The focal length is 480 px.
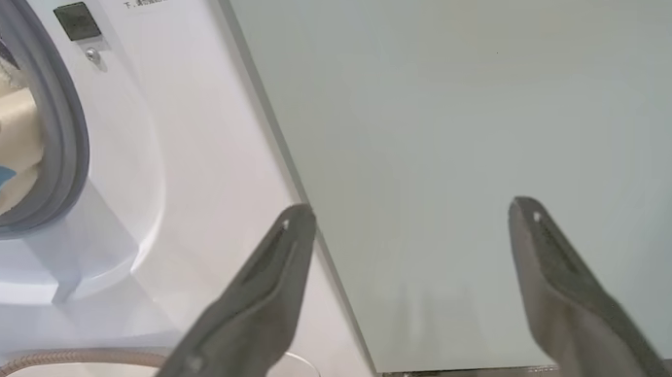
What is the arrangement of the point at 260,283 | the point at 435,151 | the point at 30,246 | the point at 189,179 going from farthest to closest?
the point at 30,246 > the point at 189,179 > the point at 435,151 > the point at 260,283

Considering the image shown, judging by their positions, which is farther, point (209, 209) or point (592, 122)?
point (209, 209)

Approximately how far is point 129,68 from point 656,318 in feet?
1.545

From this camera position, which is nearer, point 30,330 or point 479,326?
point 479,326

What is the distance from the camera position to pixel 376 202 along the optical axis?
1.154 feet

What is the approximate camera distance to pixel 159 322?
50.5 cm

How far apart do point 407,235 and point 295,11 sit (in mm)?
189

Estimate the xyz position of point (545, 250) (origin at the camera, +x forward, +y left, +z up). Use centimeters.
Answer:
(8.7, -4.0, -1.2)

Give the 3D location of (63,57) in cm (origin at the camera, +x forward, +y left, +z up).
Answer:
(34.0, 18.0, 8.8)

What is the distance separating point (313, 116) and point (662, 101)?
21.9 cm

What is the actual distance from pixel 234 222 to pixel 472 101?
208 mm

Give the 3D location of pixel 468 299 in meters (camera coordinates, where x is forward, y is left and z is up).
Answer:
(0.411, -0.116, -0.098)

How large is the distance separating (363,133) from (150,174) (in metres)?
0.175

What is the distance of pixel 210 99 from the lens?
316 mm

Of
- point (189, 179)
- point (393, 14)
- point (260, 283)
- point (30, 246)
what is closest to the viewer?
point (260, 283)

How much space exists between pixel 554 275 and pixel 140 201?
1.263ft

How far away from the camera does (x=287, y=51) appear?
284 mm

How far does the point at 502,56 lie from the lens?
0.856 ft

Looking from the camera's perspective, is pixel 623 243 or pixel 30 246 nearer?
pixel 623 243

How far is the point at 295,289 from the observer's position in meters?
0.091

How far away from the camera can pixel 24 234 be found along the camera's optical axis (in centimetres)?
48.2

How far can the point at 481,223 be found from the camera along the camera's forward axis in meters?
0.350

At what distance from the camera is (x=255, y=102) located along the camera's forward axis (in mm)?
314
